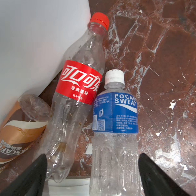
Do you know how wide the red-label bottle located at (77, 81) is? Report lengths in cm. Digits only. 5.7
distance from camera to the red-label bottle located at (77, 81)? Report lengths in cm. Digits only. 14.6
